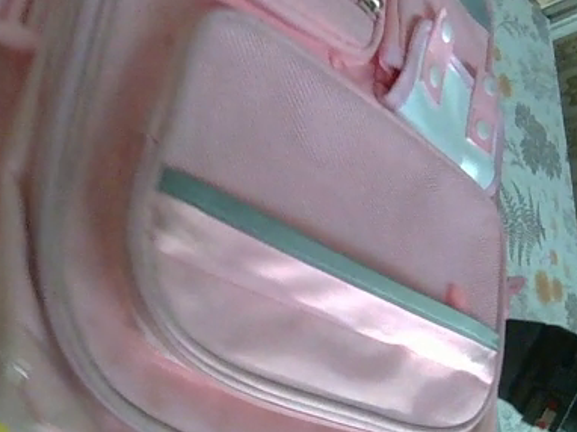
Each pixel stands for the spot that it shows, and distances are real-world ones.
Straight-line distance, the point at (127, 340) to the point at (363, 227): 11.5 cm.
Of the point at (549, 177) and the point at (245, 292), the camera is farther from the point at (549, 177).
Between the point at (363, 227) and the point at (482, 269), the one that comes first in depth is the point at (363, 227).
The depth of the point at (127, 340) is 18.8 cm.
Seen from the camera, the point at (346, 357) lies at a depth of 23.6 cm.
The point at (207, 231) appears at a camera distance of 19.7 cm.
